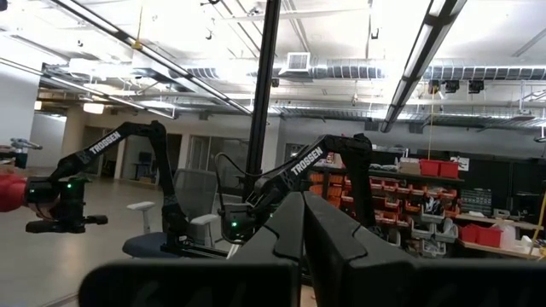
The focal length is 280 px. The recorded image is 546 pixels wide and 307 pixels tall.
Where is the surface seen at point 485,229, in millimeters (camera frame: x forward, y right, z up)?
(2014, 1563, -552)

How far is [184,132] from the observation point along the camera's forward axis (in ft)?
17.057

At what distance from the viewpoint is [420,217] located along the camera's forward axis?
212.4cm

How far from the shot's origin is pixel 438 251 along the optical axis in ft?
6.593

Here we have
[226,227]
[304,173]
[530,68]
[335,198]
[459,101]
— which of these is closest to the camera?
[226,227]

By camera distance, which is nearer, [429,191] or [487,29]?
[429,191]

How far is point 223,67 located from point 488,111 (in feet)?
12.916

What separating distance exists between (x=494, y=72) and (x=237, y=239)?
410.3cm

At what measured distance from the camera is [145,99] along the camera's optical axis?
16.732 ft

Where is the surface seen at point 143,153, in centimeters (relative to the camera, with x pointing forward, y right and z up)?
(506.3, -241.3, 2.4)

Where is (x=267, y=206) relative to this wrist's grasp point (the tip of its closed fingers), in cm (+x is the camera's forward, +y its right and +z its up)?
(48.2, -2.6, -9.2)

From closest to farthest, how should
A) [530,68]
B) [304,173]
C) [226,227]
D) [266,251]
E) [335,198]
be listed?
[266,251] < [226,227] < [304,173] < [335,198] < [530,68]

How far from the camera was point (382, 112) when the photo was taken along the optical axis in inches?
180.03

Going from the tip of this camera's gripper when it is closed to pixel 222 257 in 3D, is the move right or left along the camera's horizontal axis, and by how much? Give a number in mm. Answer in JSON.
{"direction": "left", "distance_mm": 167}

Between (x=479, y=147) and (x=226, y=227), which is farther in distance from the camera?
(x=479, y=147)

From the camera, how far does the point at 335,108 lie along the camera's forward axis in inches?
182.93

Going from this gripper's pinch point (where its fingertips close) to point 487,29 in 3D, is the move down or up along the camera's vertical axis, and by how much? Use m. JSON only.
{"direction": "up", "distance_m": 1.355}

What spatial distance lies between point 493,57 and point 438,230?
2.512m

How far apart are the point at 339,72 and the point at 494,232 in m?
2.373

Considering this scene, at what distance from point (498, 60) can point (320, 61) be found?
209.9 centimetres

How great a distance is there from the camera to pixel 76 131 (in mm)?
5108

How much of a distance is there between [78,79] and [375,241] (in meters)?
6.237

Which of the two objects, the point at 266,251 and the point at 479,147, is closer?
the point at 266,251

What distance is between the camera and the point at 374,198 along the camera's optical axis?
2.316 metres

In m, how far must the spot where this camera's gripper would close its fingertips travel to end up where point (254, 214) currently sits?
0.503

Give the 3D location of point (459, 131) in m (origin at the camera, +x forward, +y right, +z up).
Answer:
(4.575, 3.099, 0.393)

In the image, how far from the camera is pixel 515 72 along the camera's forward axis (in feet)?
10.766
